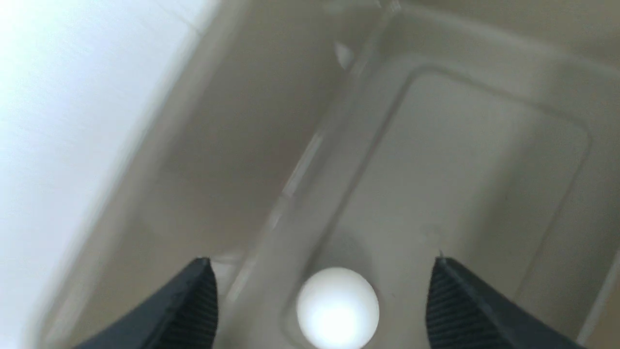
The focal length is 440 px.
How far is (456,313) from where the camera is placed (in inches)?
3.83

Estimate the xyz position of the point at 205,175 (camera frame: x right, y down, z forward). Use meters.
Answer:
(-0.050, -0.002, 0.203)

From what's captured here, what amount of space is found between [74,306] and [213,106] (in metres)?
0.10

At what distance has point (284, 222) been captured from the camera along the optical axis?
10.31 inches

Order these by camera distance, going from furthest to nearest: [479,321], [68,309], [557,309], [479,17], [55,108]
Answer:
[479,17] → [557,309] → [68,309] → [55,108] → [479,321]

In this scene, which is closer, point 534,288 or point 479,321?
point 479,321

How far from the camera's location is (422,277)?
23.5 centimetres

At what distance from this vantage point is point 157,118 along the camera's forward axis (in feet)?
0.59

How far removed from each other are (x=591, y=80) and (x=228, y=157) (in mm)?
198

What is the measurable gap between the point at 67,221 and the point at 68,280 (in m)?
0.02

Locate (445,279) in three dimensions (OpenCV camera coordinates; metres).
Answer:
(0.031, 0.023, 0.104)

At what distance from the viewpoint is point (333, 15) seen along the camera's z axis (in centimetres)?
23.9

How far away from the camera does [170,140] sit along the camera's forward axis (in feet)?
0.58

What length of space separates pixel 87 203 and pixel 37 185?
26 mm

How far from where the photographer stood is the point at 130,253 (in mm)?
183

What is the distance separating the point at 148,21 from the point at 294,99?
9.1 cm

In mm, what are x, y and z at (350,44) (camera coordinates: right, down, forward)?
(23, -83, 267)

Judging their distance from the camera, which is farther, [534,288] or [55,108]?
[534,288]

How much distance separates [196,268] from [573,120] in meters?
0.22

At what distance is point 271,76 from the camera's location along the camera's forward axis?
0.705 feet

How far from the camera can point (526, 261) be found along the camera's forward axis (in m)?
0.23

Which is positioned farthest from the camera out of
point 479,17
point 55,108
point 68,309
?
point 479,17

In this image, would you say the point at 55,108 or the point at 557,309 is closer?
the point at 55,108
